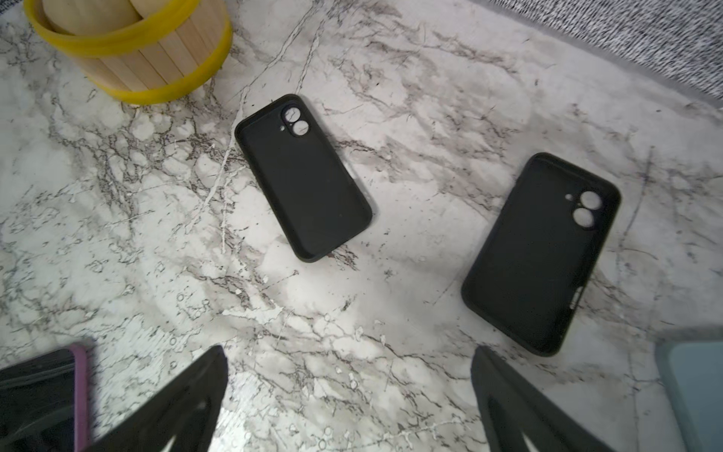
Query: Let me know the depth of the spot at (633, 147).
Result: roughly 23.3 centimetres
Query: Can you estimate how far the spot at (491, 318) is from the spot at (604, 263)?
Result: roughly 10.7 centimetres
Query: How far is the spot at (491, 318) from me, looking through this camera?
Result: roughly 18.9 centimetres
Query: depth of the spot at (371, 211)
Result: roughly 22.4 centimetres
